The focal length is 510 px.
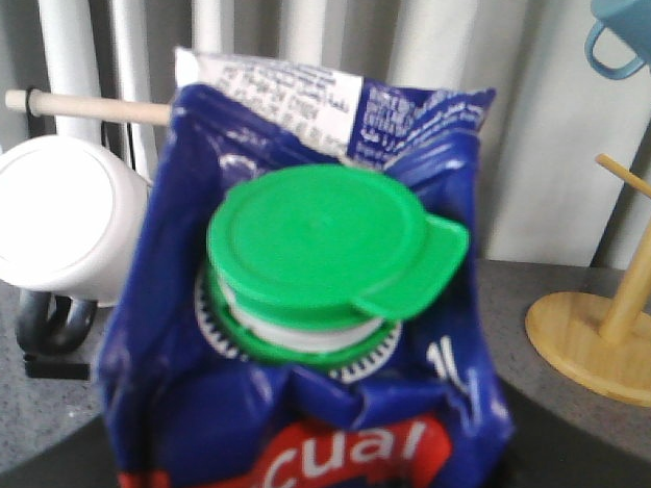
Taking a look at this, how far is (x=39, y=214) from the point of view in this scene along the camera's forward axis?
274 millimetres

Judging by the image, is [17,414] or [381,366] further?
[17,414]

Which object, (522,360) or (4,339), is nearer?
(4,339)

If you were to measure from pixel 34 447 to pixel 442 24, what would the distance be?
39.7 cm

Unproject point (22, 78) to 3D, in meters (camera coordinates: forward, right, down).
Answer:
(0.448, -0.267, -0.146)

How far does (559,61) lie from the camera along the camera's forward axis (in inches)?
17.10

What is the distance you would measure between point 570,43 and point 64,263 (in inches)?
16.38

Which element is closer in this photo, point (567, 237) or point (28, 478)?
point (28, 478)

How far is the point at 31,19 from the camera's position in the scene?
433 mm

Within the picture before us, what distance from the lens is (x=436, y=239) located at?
0.07 meters

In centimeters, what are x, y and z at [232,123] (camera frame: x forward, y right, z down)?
(7.8, -1.4, -1.9)

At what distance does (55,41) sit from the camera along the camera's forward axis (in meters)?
0.40

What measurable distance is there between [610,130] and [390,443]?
18.94 inches

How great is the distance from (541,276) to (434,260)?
519 millimetres

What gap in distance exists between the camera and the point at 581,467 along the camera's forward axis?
6.6 cm

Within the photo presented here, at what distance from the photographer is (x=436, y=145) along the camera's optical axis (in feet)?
0.26

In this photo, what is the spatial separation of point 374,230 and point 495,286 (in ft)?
1.59

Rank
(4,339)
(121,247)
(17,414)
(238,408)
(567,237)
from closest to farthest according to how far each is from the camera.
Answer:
(238,408) → (121,247) → (17,414) → (4,339) → (567,237)

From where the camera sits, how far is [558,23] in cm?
41.8

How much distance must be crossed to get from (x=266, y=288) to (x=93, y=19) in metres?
0.42

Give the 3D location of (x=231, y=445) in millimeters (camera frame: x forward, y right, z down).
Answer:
(64, -11, 25)

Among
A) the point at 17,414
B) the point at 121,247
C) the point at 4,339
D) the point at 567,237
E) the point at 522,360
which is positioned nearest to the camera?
the point at 121,247

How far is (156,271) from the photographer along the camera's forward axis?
66mm
